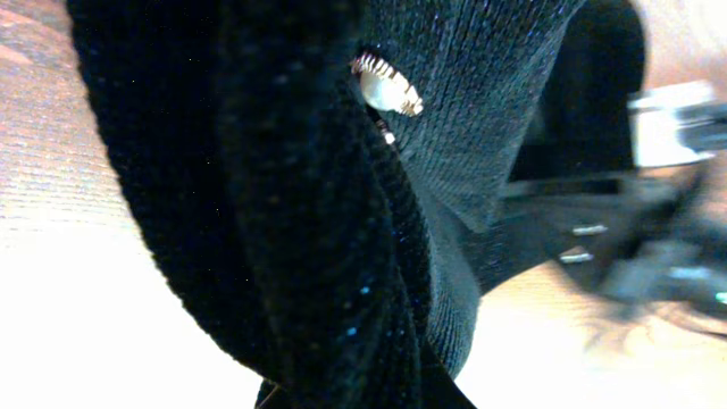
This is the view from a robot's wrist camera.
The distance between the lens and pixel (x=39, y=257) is 7 inches.
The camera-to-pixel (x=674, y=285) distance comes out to 8 inches.
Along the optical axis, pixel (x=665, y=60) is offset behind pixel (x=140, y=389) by 11 inches.
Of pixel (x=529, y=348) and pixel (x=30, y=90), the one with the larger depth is pixel (x=529, y=348).
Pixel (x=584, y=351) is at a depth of 18 inches.
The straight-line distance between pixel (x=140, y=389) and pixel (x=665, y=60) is 27 inches.
